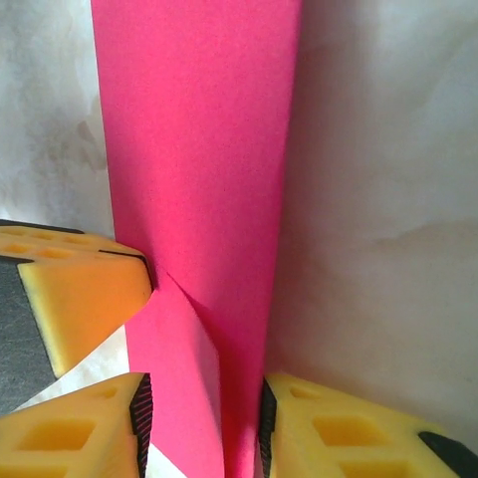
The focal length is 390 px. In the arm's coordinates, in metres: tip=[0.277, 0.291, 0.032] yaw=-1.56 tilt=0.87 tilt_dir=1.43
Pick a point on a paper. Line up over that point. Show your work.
Paper: pixel (196, 74)
Where the gripper would land: (243, 368)
Error right in the image ≈ -0.021 m
Error up in the image ≈ 0.071 m
Image right, in the arm's axes = (cos(yaw), sin(yaw)) = (cos(-1.56), sin(-1.56)) = (0.011, -1.000)
Image up, in the arm's axes = (-sin(yaw), cos(yaw)) = (1.000, 0.011)
Move = error right × image right + error up × image up = -0.021 × (0.011, -1.000) + 0.071 × (1.000, 0.011) = (0.071, 0.022) m
Goal = tip + move = (0.277, 0.291) + (0.071, 0.022) = (0.348, 0.313) m
Length of the move = √(0.071² + 0.022²) = 0.074 m
Already lined up (within 0.02 m)? 0.074 ≥ 0.02, so no
